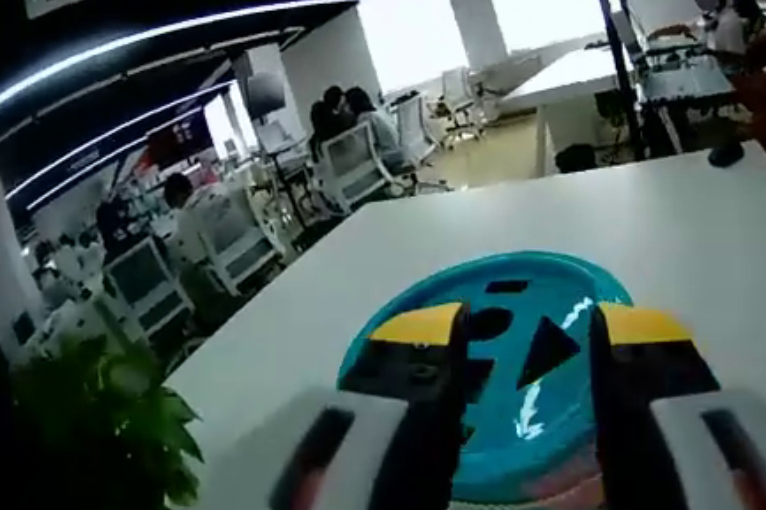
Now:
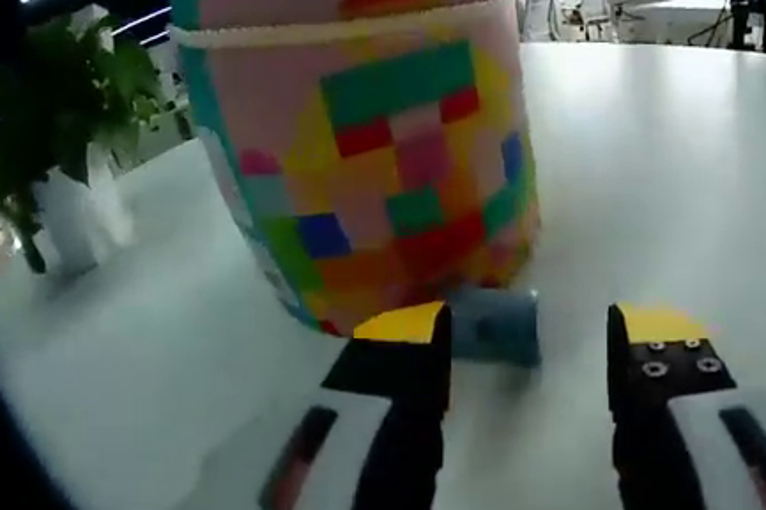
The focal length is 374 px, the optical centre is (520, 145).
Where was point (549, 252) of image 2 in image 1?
hidden
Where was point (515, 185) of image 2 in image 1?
hidden
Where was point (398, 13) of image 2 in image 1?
hidden
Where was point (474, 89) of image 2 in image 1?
hidden
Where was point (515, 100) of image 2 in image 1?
hidden
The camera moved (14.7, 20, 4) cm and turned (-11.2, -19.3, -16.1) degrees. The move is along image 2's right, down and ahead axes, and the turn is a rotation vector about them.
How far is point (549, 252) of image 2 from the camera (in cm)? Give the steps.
Same point in image 1: hidden, so can't triangulate
Estimated depth ≈ 20.9 cm
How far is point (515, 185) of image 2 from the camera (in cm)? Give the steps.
Same point in image 1: hidden, so can't triangulate
Estimated depth ≈ 18.6 cm
